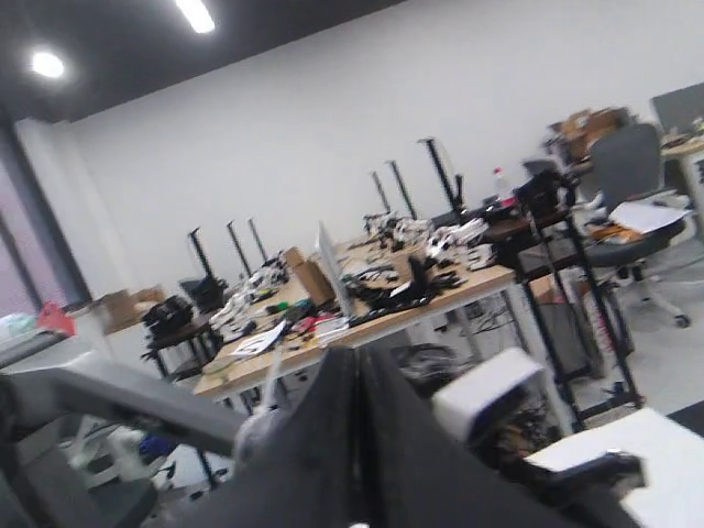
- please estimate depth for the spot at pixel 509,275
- 1.859 m
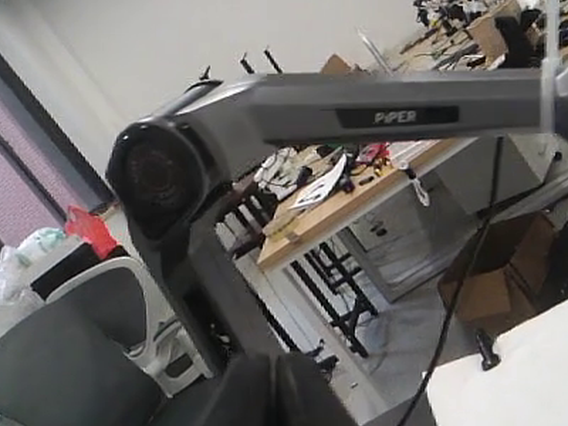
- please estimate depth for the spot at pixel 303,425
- 0.091 m
